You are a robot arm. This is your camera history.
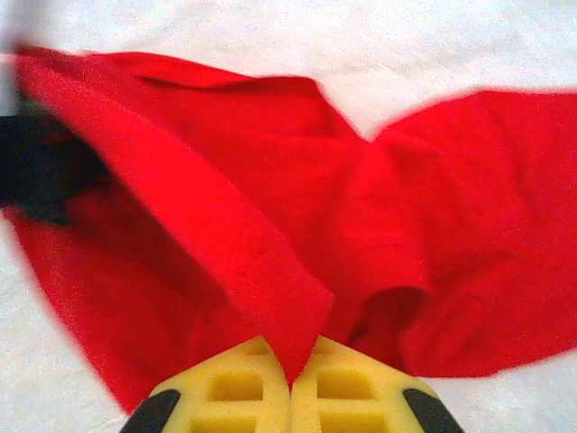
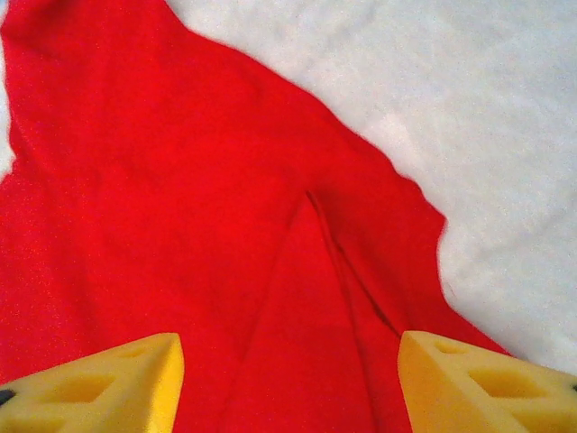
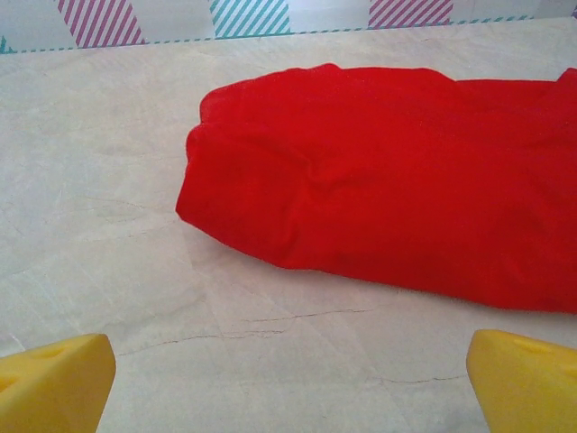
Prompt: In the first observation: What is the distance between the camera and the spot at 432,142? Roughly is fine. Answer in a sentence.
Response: The estimated depth of the spot at 432,142 from the camera is 0.25 metres.

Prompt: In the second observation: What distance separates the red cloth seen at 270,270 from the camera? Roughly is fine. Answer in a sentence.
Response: The red cloth seen at 270,270 lies at roughly 0.24 metres from the camera.

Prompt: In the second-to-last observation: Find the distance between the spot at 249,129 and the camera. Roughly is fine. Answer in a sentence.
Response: Measured from the camera, the spot at 249,129 is 0.24 metres away.

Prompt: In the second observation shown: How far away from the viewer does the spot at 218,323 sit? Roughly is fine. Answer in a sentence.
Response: The camera sees the spot at 218,323 at a depth of 0.24 metres.

